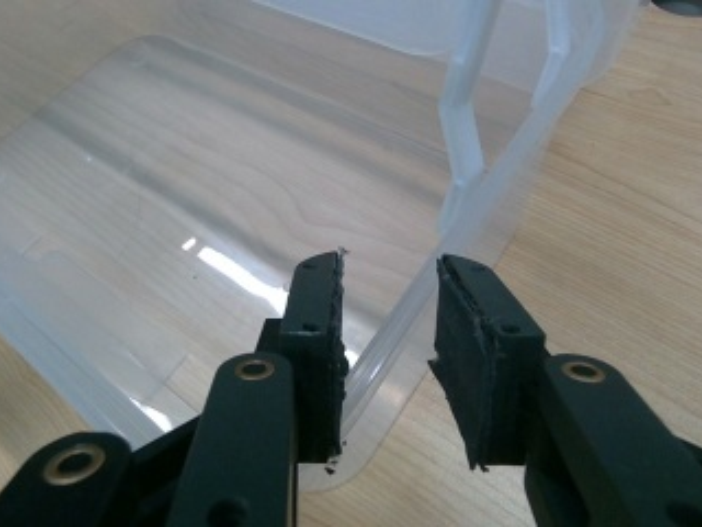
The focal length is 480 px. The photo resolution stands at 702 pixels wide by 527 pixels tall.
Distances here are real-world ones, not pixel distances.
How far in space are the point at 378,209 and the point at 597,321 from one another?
0.112 m

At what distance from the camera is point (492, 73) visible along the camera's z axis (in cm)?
28.4

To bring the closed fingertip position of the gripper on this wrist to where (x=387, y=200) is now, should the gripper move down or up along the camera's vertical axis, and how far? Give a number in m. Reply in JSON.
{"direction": "up", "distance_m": 0.038}

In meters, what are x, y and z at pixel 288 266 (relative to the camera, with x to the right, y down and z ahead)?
(-0.030, 0.002, 0.231)

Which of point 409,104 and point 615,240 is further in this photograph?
point 409,104

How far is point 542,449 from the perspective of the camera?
7.1 centimetres

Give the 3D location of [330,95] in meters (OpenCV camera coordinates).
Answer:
(-0.013, -0.102, 0.290)

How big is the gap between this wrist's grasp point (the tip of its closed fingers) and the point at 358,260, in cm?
11.6

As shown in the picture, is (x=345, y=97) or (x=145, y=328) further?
(x=345, y=97)

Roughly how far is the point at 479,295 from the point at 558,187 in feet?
0.575

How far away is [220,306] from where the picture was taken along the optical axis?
0.225 m

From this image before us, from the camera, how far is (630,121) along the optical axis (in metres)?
0.251

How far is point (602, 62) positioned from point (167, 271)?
0.267 meters

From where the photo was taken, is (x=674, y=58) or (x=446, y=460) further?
(x=674, y=58)

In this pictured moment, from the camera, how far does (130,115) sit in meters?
0.303

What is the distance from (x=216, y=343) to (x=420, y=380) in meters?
0.092

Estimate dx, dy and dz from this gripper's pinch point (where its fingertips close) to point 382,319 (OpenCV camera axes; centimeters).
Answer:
(0.6, 1.8, 9.9)

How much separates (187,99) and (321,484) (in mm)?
244

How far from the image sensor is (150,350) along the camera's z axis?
21.8 centimetres

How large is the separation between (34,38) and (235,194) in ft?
0.826

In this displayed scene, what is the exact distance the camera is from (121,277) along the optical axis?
0.240 meters

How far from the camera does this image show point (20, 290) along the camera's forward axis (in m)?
0.244

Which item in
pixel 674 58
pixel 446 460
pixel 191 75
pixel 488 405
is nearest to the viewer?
pixel 488 405

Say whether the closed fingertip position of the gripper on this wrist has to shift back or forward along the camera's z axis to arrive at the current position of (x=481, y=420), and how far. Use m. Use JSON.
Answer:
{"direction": "back", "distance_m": 0.035}

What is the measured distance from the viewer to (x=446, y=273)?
9.9 cm

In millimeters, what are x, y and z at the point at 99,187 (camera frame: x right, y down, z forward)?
(-146, -44, 274)

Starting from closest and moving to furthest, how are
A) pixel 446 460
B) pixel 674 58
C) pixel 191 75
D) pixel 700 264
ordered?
pixel 446 460 → pixel 700 264 → pixel 674 58 → pixel 191 75
